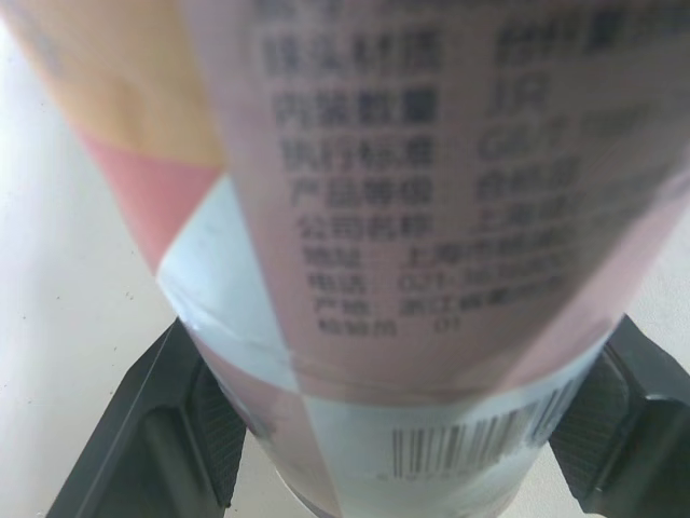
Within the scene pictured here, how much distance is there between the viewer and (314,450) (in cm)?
5.9

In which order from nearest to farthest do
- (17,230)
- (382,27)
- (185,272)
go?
(382,27)
(185,272)
(17,230)

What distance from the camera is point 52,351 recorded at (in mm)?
122

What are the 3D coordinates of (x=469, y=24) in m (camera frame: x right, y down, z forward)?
(0.010, -0.019, 0.034)

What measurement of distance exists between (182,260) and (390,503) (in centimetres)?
4.6

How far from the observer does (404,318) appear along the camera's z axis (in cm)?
4.9

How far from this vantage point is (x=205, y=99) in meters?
0.040

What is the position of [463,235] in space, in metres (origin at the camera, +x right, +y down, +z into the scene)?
(0.012, -0.002, 0.044)

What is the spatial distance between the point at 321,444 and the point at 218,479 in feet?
0.069

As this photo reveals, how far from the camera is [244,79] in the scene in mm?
37

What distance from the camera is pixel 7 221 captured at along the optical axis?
14.0cm

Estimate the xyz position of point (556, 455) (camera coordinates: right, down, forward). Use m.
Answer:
(0.036, 0.034, 0.072)

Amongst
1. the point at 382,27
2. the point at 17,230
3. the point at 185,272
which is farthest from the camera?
the point at 17,230

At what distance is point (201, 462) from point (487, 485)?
44mm

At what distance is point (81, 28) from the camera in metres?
0.040

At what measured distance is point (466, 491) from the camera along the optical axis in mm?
63

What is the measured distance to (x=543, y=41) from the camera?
1.39 inches

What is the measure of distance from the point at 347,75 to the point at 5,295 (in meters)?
0.145

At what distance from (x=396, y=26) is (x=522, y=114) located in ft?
0.045

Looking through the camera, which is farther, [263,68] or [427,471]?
[427,471]

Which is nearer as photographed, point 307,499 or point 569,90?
point 569,90

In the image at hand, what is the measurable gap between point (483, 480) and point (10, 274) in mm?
148
